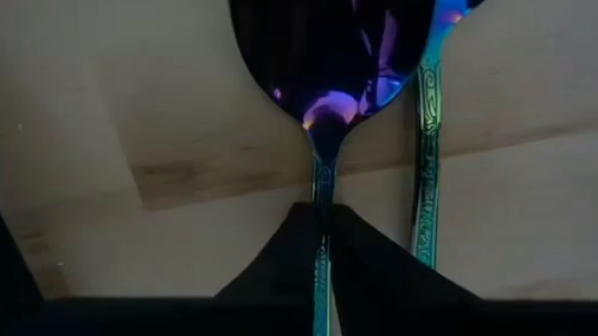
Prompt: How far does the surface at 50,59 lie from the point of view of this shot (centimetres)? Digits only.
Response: 8.9

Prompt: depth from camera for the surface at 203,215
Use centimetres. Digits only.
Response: 10.4

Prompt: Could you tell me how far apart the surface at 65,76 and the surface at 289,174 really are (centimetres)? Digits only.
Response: 6.0

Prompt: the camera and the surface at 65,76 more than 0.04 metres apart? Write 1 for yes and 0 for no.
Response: 1

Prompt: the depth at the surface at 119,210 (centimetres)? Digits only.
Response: 10.4

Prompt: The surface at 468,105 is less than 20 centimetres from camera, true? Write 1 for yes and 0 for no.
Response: 1

